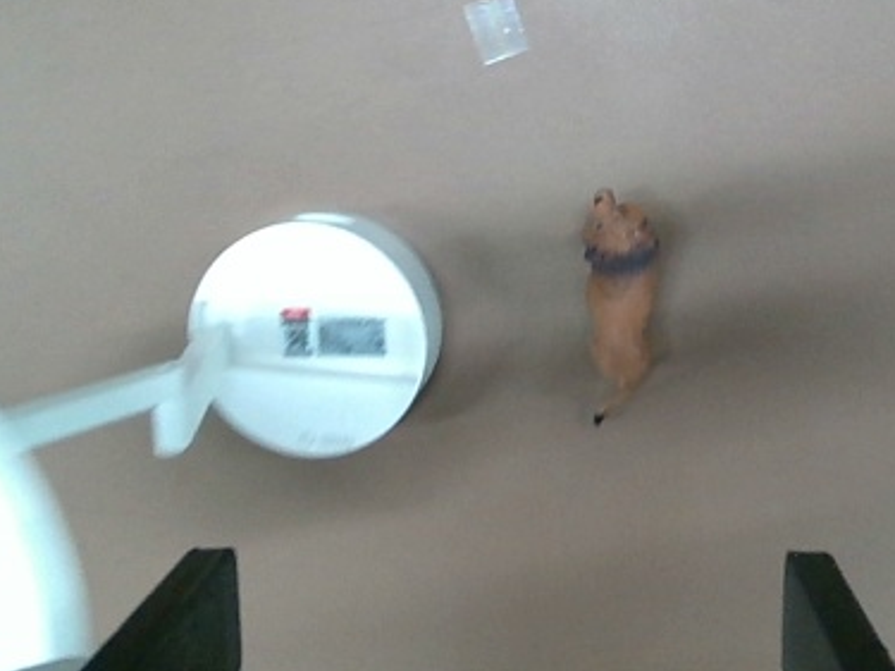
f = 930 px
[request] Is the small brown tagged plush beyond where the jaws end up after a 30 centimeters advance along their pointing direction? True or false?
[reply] False
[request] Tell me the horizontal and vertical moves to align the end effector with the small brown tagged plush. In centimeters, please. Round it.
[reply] Right 3 centimeters, up 3 centimeters
